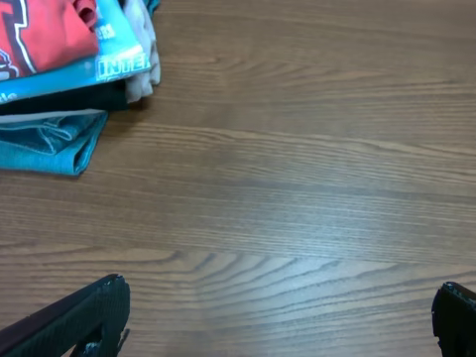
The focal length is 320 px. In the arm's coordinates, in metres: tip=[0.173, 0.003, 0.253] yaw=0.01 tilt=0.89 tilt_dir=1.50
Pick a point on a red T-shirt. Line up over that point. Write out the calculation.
Red T-shirt: at (28, 35)
Spot straight below the gripper: (256, 316)
Error right in the picture ≈ -0.194 m
Error up in the picture ≈ 0.198 m
Picture right, in the arm's axes = (cos(yaw), sin(yaw)) = (cos(0.01), sin(0.01)) = (1.000, 0.010)
Picture up, in the arm's axes = (-sin(yaw), cos(yaw)) = (-0.010, 1.000)
Move = error right × picture right + error up × picture up = -0.194 × (1.000, 0.010) + 0.198 × (-0.010, 1.000) = (-0.196, 0.196) m
Target = tip + move = (0.173, 0.003) + (-0.196, 0.196) = (-0.023, 0.199) m
Distance to move = √((-0.196)² + 0.196²) = 0.277 m
Lined up already (within 0.02 m)? 0.277 ≥ 0.02, so no
